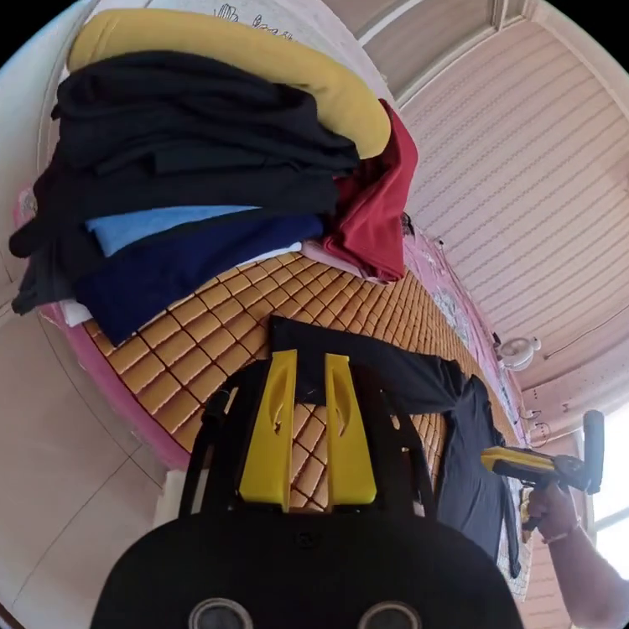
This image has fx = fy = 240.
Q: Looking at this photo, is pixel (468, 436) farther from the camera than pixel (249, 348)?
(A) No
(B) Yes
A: (B) Yes
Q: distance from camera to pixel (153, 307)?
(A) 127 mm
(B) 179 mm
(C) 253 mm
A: (B) 179 mm
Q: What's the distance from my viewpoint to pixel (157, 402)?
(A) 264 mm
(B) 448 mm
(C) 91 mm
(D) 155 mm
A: (D) 155 mm
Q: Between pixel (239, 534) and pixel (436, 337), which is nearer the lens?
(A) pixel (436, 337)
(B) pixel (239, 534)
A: (B) pixel (239, 534)
